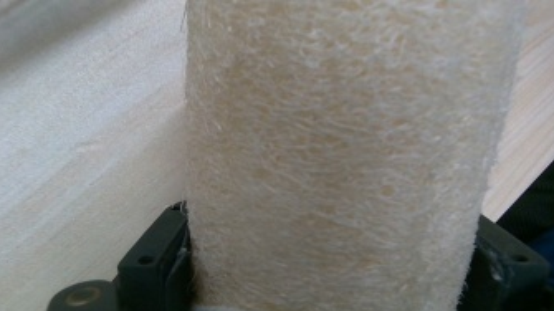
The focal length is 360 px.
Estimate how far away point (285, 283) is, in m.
0.06
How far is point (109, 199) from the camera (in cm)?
12.3
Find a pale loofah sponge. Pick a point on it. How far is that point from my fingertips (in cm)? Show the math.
Where the fingertips would meet: at (311, 222), depth ≈ 11.4 cm
Pale loofah sponge: at (339, 191), depth ≈ 5.5 cm
Forward = object depth - fingertip depth = 5.5 - 11.4 = -5.9 cm
Right of the fingertips ≈ -0.1 cm
Down from the fingertips ≈ -0.9 cm
Distance = sqrt(forward^2 + right^2 + down^2) = sqrt((-5.9)^2 + (-0.1)^2 + (-0.9)^2) = 6.0 cm
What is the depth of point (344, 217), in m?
0.06
